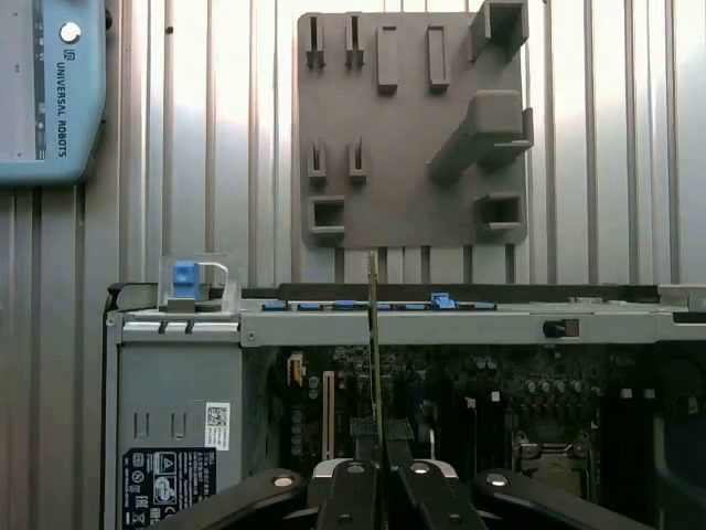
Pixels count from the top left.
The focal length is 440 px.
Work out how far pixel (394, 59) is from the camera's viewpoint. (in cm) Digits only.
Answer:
39.3
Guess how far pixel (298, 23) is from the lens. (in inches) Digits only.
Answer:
15.7
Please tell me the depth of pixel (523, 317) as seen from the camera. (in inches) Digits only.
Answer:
9.2
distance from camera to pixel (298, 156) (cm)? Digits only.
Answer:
40.3
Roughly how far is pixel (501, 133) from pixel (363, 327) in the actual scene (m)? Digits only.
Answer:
0.145
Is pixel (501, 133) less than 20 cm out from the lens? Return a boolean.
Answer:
False
